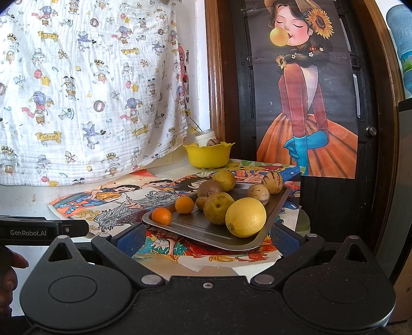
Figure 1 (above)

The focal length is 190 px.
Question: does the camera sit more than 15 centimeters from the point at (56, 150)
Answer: yes

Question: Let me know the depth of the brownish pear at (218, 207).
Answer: 27.9 centimeters

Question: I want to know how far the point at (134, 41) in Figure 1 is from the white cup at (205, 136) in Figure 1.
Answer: 46.5 centimeters

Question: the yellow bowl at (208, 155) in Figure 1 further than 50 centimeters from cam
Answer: yes

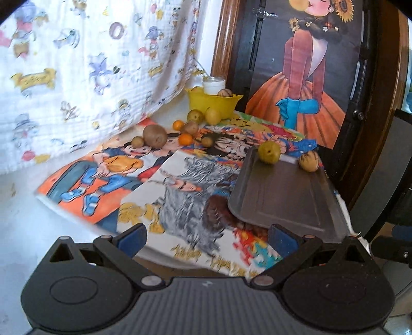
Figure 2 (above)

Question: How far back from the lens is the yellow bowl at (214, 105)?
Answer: 60.5 centimeters

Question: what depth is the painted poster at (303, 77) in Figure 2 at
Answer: 82.3 centimeters

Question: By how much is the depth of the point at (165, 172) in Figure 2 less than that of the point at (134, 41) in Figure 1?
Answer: 18.8 centimeters

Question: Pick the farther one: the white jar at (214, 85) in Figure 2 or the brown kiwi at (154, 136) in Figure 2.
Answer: the white jar

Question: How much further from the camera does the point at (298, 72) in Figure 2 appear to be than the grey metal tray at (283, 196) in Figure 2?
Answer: 49.6 centimeters

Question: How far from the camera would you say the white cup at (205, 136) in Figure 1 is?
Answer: 75.4 centimeters

